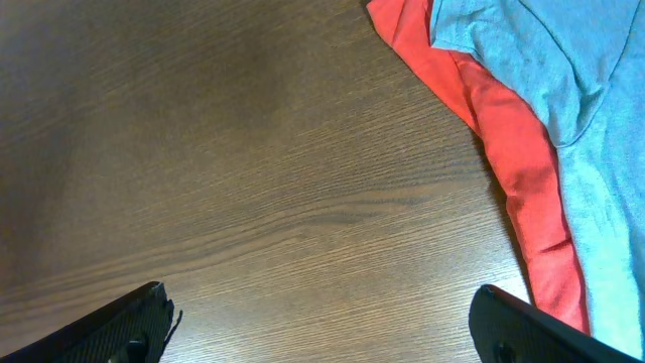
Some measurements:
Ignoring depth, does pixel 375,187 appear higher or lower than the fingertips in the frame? Pixel 375,187 is higher in the frame.
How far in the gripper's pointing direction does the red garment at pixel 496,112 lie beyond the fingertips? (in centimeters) Estimated 15.2 cm.
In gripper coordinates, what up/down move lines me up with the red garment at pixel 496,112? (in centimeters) The up/down offset of the red garment at pixel 496,112 from the tool axis, in the gripper's frame, is 2.1 cm up.
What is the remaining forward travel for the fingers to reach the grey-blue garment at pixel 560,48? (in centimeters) Something like 15.2 cm.
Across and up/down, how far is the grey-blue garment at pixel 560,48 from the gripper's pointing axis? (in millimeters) Move the gripper 153 mm to the right and 62 mm up.
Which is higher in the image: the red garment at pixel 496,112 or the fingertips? The red garment at pixel 496,112 is higher in the image.
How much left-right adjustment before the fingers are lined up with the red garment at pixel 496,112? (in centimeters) From here, 12.1 cm to the right.
